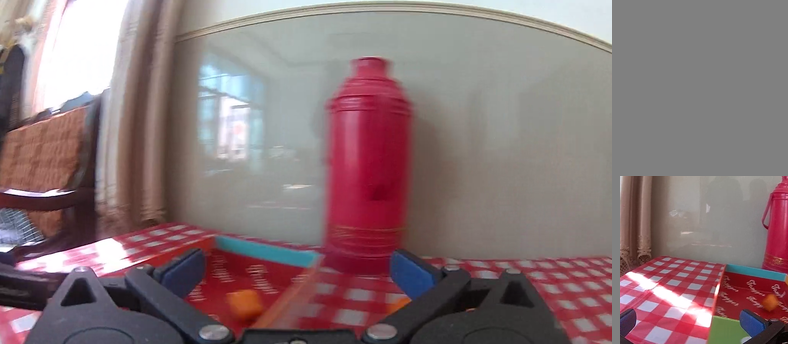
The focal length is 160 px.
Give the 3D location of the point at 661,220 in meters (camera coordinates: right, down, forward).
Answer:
(-0.184, -0.179, 0.669)

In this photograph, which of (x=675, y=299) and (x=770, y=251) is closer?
(x=675, y=299)

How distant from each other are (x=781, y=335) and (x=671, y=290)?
30.0 cm

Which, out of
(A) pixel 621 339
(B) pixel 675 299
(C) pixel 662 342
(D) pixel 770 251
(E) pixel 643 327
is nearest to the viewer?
(A) pixel 621 339

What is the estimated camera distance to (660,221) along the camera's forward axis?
0.671m

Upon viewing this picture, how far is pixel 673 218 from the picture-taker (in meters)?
0.657

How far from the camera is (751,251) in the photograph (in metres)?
0.619

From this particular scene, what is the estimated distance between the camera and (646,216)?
607mm

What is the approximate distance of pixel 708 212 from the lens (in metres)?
0.623

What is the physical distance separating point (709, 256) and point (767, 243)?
24.8 cm

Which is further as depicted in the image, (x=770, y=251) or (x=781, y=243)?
(x=770, y=251)

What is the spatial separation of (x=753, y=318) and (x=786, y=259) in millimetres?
410

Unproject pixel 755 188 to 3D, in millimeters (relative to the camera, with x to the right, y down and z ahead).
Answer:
(211, -285, 564)

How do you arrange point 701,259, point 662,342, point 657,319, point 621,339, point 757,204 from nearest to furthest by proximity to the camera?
point 621,339 → point 662,342 → point 657,319 → point 757,204 → point 701,259

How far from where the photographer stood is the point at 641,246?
2.052 ft

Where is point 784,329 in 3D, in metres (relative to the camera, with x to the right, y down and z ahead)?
(0.053, 0.043, 0.084)

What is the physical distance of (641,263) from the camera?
639 mm

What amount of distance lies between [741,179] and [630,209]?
0.460m

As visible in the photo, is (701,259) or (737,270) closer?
(737,270)

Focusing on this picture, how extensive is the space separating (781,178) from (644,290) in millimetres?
638

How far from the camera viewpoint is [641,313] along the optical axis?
250 millimetres

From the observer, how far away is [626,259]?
574mm

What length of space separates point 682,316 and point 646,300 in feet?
0.289
